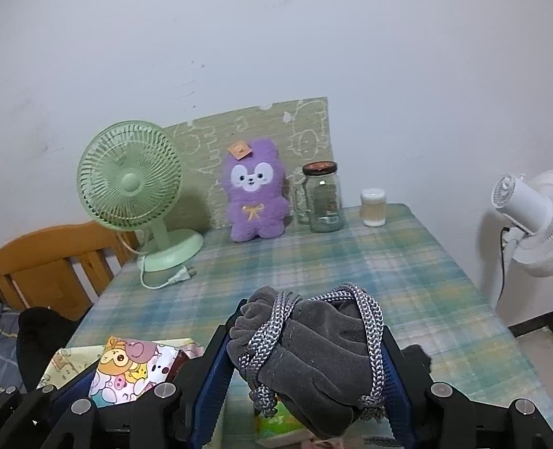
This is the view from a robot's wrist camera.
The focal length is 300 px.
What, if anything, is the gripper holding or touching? A dark grey fabric item with braided cords
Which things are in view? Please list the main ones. Fans, a plush toy, a glass jar, a small white-lidded container, a wooden chair, a cartoon-printed item, a dark fabric item, a table and a gripper
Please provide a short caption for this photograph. A robotic gripper at a cluttered tabletop
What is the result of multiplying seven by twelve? Eighty-four
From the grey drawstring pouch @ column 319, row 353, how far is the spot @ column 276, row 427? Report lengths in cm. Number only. 19.5
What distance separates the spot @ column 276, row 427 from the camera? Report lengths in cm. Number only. 22.3
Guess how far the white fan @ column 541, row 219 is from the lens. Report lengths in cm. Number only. 49.4
